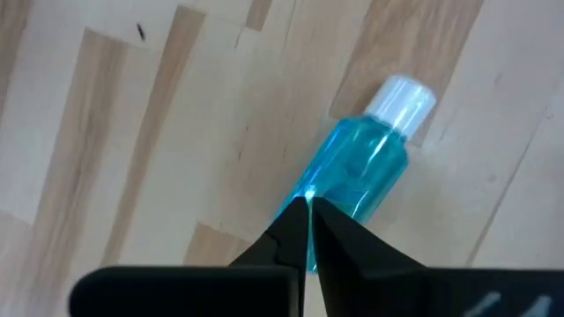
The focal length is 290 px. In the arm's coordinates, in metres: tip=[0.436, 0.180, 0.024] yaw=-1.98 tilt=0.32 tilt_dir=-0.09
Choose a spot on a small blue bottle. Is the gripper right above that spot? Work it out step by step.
Small blue bottle: pixel (353, 180)
Going straight down, the gripper lands at: (310, 194)
Error right in the picture ≈ 0.019 m
Error up in the picture ≈ 0.009 m
Picture right, in the arm's axes = (cos(yaw), sin(yaw)) = (cos(-1.98), sin(-1.98)) = (-0.398, -0.917)
Picture up, in the arm's axes = (-sin(yaw), cos(yaw)) = (0.917, -0.398)
Move = error right · picture right + error up · picture up = 0.019 · (-0.398, -0.917) + 0.009 · (0.917, -0.398) = (0.001, -0.021) m
Goal = tip + move = (0.436, 0.180) + (0.001, -0.021) = (0.437, 0.159) m
Distance to move = √(0.001² + (-0.021)²) = 0.021 m
Lined up (within 0.02 m)? 0.021 ≥ 0.02, so no
